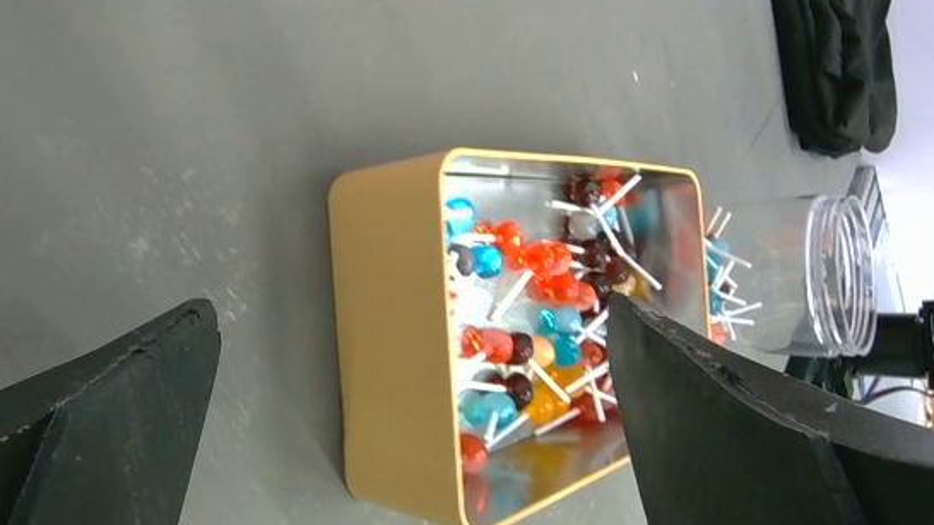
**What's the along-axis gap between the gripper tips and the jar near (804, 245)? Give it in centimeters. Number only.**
12.8

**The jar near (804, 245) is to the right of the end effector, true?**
Yes

